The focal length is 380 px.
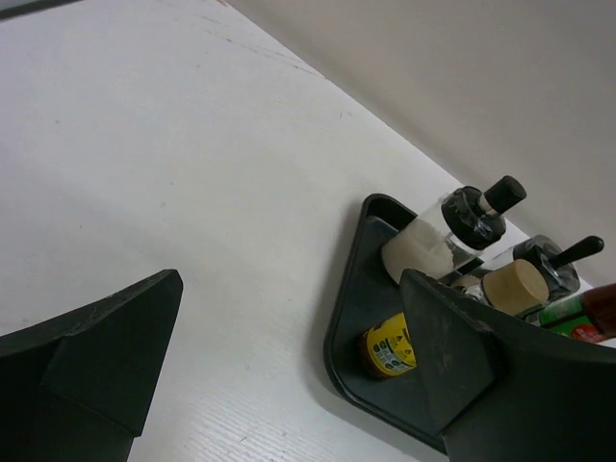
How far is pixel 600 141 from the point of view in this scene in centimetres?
51.8

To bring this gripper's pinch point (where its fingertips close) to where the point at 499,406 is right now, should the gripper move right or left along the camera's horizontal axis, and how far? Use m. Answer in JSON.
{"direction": "right", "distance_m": 0.045}

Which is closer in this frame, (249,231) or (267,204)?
(249,231)

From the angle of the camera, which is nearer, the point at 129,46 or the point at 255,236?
the point at 255,236

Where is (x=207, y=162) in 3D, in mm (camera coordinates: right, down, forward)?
(-88, -70, 351)

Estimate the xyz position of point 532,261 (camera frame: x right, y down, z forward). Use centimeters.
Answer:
(21.5, 2.3, 34.6)

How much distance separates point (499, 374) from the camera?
7.5 centimetres

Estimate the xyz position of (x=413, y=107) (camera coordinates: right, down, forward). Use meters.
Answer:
(0.173, -0.199, 0.577)

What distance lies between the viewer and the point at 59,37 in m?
0.344

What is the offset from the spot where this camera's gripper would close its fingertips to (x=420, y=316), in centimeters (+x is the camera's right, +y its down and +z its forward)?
(4.5, 1.0, -2.4)

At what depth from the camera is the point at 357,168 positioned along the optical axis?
1.541 feet

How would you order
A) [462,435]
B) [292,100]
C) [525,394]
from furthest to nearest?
[292,100] > [462,435] > [525,394]

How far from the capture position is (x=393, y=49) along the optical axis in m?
0.532

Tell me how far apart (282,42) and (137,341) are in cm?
55.8

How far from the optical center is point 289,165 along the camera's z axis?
40.8 centimetres

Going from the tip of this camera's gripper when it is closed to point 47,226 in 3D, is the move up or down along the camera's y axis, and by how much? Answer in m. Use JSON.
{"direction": "up", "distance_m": 0.023}

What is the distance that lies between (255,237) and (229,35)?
0.314 m

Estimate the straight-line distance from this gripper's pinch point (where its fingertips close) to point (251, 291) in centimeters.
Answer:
15.8

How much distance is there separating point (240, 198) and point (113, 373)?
0.259m

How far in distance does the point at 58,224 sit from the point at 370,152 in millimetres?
376

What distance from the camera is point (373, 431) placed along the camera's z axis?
0.288 metres

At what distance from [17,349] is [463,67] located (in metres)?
0.585

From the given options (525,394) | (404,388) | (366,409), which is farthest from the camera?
(404,388)

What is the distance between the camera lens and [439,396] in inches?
4.29

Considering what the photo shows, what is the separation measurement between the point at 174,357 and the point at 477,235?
10.17 inches

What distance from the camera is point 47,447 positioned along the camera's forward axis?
0.251ft
